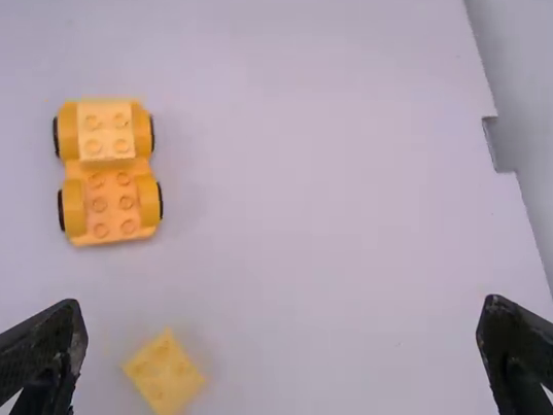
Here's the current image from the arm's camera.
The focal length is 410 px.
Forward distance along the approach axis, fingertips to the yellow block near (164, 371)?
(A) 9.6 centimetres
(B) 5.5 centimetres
(A)
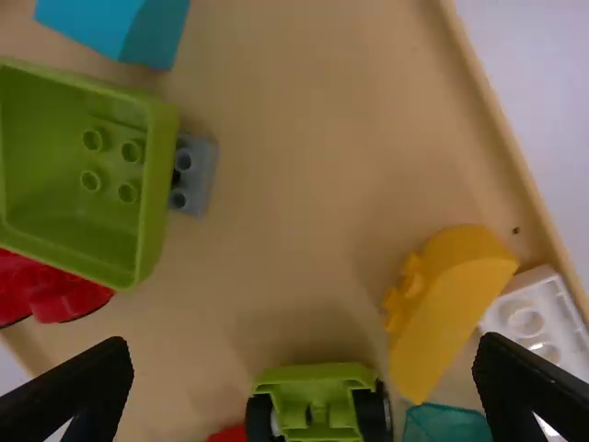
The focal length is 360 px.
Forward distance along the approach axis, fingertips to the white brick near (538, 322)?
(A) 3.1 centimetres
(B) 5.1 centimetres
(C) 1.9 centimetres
(A)
